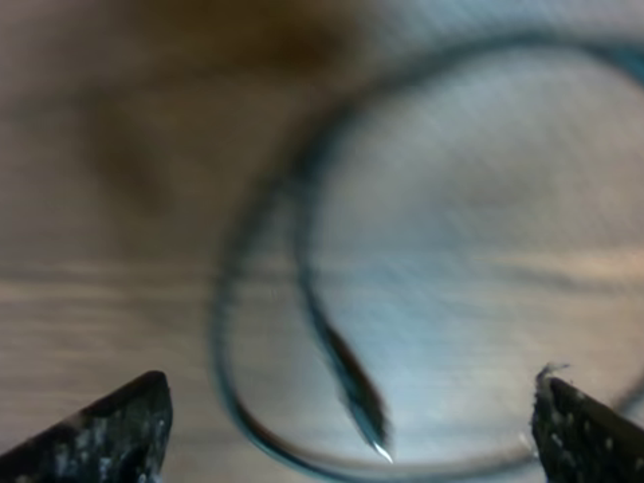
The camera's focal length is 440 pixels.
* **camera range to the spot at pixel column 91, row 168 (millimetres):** 122
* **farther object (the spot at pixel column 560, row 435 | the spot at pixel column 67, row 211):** spot at pixel column 67, row 211
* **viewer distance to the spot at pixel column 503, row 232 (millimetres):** 123
